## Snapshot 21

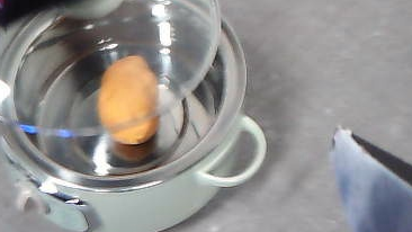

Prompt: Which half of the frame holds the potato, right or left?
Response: left

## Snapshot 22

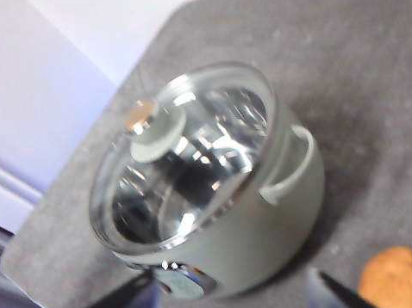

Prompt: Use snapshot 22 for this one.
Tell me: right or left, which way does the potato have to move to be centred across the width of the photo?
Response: left

